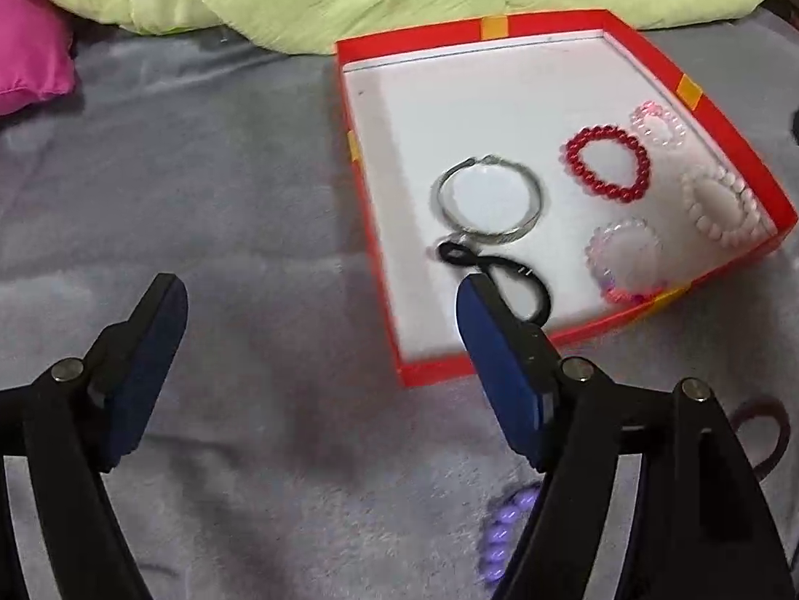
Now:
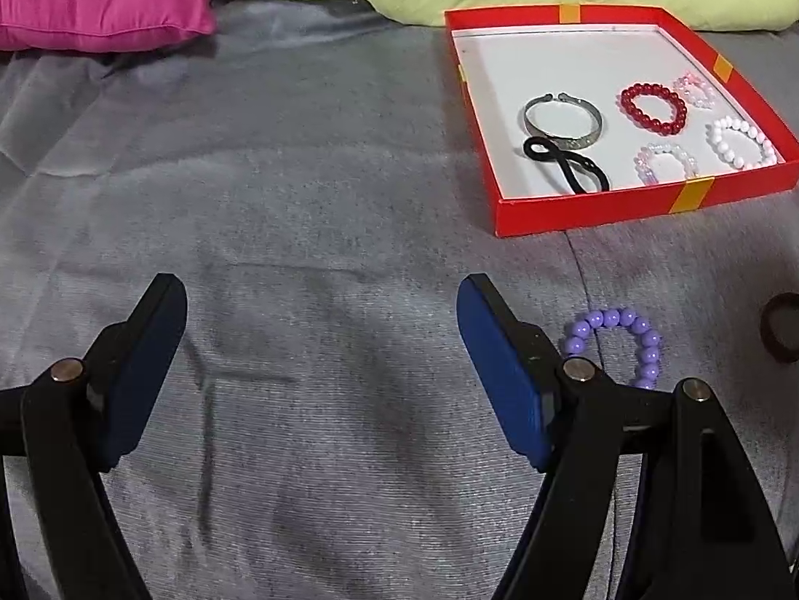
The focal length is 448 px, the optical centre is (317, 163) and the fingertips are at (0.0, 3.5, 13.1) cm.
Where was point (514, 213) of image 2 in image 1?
[418, 377]
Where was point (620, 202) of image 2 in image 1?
[565, 330]
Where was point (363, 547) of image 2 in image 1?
out of view
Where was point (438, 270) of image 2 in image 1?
[327, 443]
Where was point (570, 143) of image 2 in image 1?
[498, 238]
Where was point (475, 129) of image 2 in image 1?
[372, 233]
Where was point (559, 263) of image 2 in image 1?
[482, 419]
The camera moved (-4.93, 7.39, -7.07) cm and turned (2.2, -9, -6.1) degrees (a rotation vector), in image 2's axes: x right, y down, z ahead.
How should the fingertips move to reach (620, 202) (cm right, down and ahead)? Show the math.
Same point in image 1: (565, 330)
Lens distortion: too large to triangulate
Estimated depth ~ 21.5 cm
Right of the camera ~ 17.5 cm
Down from the camera ~ 2.3 cm
Offset = (right, down, depth) - fingertips = (17.5, 2.3, 21.5) - (0.0, 3.5, 13.1) = (17.5, -1.2, 8.4) cm
Between the fingers? no
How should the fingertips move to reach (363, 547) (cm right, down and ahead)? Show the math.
Same point in image 1: out of view, so can't triangulate
Estimated depth ~ 13.6 cm
Right of the camera ~ 1.9 cm
Down from the camera ~ 16.2 cm
Offset = (right, down, depth) - fingertips = (1.9, 16.2, 13.6) - (0.0, 3.5, 13.1) = (1.9, 12.7, 0.5) cm
Between the fingers? no
